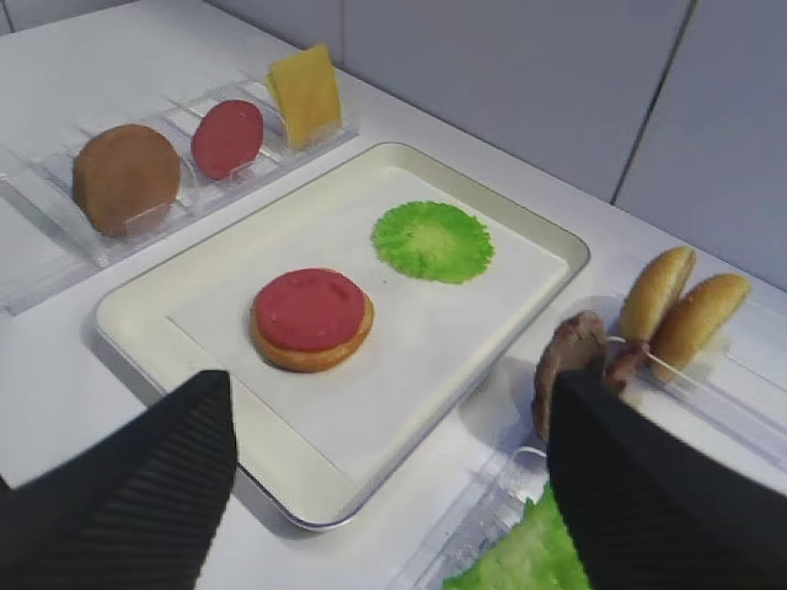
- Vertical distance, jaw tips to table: 274 millimeters
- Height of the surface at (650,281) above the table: 86 millimeters
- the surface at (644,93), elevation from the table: 124 millimeters
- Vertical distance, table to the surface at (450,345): 0 millimeters
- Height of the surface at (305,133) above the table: 20 millimeters
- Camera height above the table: 377 millimeters
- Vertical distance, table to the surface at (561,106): 79 millimeters
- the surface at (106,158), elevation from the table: 88 millimeters
